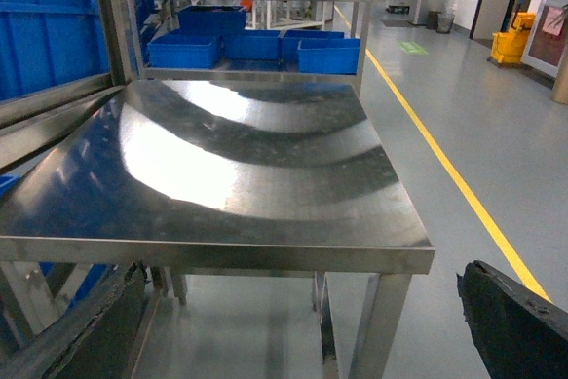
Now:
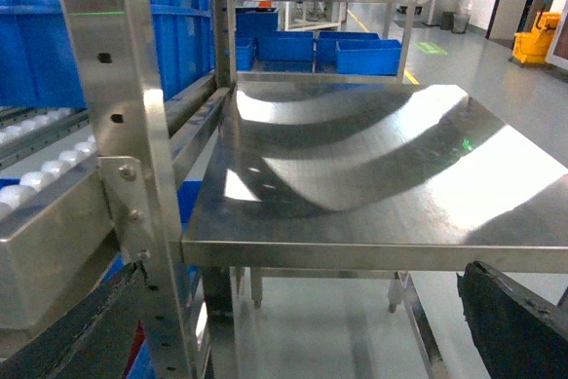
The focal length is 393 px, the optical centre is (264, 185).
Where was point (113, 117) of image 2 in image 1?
out of view
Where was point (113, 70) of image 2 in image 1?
out of view
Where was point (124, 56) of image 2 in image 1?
out of view
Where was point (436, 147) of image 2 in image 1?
[282, 146]
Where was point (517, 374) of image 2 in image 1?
on the gripper
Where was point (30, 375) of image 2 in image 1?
on the gripper
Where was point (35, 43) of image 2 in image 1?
out of view
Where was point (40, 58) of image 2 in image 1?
out of view
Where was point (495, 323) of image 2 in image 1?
on the gripper
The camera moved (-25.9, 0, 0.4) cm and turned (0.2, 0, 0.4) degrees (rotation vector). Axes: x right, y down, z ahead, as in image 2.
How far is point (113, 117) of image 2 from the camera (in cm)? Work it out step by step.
Match in image 1: out of view, so can't triangulate
Depth ≈ 31.8 cm
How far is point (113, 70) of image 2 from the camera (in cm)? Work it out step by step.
Match in image 1: out of view, so can't triangulate
Depth ≈ 29.7 cm
